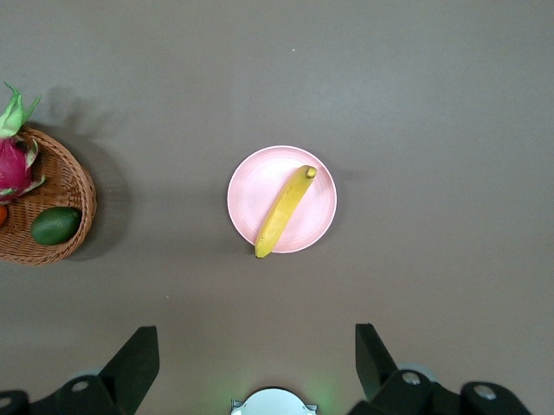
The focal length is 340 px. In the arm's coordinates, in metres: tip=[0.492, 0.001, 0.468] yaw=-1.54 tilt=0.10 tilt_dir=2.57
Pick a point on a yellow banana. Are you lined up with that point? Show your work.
Yellow banana: at (284, 213)
Spot straight below the gripper: (283, 196)
Error right in the image ≈ 0.001 m
Error up in the image ≈ -0.029 m
Image right, in the arm's axes = (cos(yaw), sin(yaw)) = (cos(-1.54), sin(-1.54)) = (0.031, -1.000)
Image up, in the arm's axes = (-sin(yaw), cos(yaw)) = (1.000, 0.031)
Move = error right × image right + error up × image up = 0.001 × (0.031, -1.000) + (-0.029) × (1.000, 0.031) = (-0.029, -0.002) m
Target = tip + move = (0.492, 0.001) + (-0.029, -0.002) = (0.463, -0.001) m
Length of the move = √((-0.029)² + (-0.002)²) = 0.029 m
Lined up (within 0.02 m)? 0.029 ≥ 0.02, so no
